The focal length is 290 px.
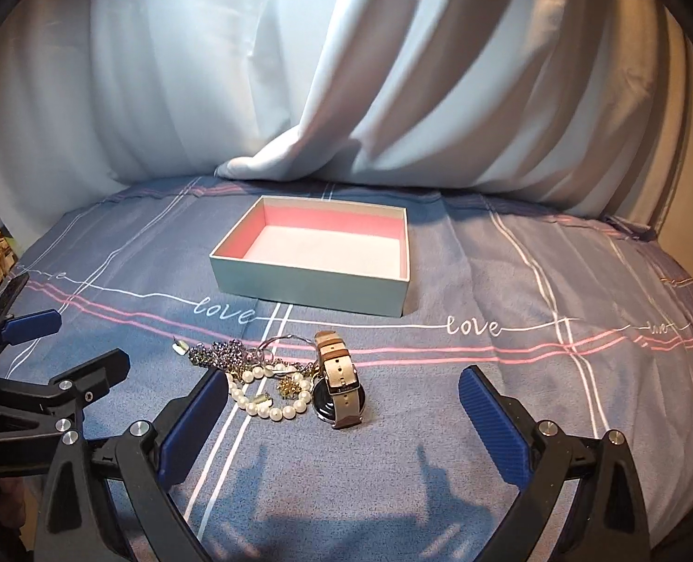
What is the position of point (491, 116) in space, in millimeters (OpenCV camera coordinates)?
(228, -259, 352)

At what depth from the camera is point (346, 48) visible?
25.7 centimetres

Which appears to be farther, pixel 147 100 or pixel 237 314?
pixel 147 100

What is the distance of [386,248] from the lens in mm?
377

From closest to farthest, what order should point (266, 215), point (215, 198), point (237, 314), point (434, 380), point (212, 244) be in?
point (434, 380)
point (237, 314)
point (212, 244)
point (266, 215)
point (215, 198)

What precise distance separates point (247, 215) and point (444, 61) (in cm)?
35.2

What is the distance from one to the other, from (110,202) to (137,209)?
0.172 meters

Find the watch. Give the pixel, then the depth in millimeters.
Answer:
(339, 380), 165 millimeters

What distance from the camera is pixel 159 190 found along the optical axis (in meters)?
0.538

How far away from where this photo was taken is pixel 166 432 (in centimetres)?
6.3

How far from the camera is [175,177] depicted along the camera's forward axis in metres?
0.583

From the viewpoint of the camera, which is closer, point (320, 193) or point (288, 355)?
point (288, 355)

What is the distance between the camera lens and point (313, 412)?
0.200 metres

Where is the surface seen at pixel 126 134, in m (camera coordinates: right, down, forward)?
(-0.487, -0.330, 0.432)

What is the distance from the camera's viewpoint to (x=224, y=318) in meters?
0.268

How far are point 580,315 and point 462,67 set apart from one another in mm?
380

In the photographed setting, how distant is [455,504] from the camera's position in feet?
0.443

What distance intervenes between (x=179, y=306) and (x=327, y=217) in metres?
0.226
